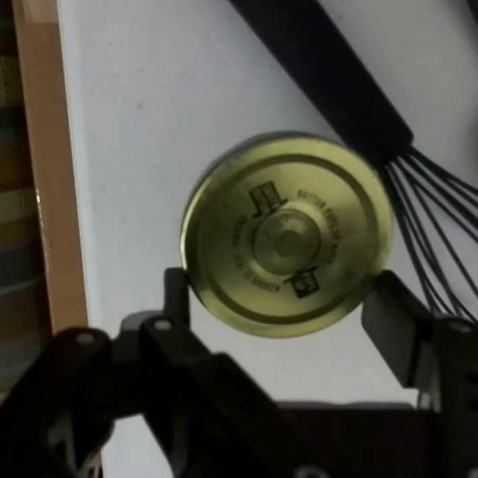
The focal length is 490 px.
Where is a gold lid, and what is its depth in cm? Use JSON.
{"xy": [288, 228], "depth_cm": 15.2}
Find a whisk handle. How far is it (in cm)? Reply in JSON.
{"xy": [294, 27], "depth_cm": 17.0}
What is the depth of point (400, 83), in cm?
20.0
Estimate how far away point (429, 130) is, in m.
0.208
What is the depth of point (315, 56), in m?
0.174
